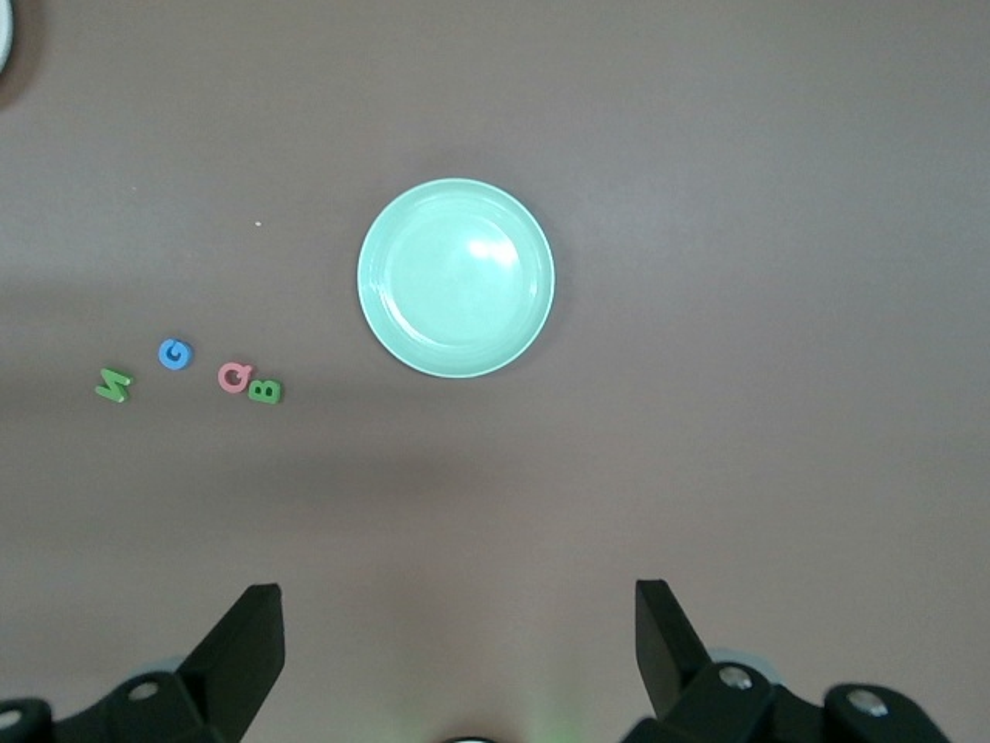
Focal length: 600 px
Q1. Can the hand, opened 80 millimeters, get around the green plate at (455, 263)? (yes/no)
A1. No.

Q2. What is the distance between the camera and the green plate at (455, 263) in millimetres?
A2. Depth: 620 millimeters.

